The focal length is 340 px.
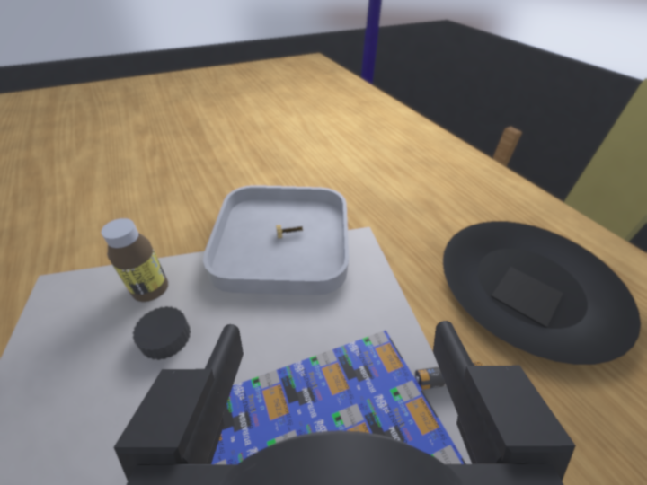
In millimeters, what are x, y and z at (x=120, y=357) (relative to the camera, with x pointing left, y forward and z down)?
(206, 344, 118)

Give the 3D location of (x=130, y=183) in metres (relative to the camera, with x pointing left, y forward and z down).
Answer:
(0.320, 0.561, -0.098)

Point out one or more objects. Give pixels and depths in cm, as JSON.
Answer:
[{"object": "book", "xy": [334, 401], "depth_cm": 30.7}, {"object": "tray", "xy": [286, 256], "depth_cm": 44.6}, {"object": "cap", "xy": [162, 332], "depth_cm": 34.2}, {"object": "plate", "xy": [557, 262], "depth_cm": 44.7}, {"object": "bolt", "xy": [287, 230], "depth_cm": 46.4}, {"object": "bottle", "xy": [135, 260], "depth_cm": 35.0}]

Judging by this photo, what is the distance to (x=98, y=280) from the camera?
41.4cm

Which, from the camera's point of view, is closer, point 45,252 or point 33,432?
point 33,432

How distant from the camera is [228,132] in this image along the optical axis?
697 mm

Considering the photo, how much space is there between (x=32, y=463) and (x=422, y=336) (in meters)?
0.368

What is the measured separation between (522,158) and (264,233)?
7.614 ft

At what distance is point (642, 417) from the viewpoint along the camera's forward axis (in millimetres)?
314

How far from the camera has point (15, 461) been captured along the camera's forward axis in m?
0.278

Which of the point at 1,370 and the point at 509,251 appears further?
the point at 509,251

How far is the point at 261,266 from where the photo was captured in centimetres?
43.3

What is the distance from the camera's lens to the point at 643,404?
32.2 cm

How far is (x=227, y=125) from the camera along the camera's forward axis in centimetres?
72.0

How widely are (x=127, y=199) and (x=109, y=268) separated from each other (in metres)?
0.146

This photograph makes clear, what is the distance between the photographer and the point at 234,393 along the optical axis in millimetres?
309

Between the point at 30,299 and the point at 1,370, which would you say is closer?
the point at 1,370

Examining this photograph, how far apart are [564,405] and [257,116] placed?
28.44 inches
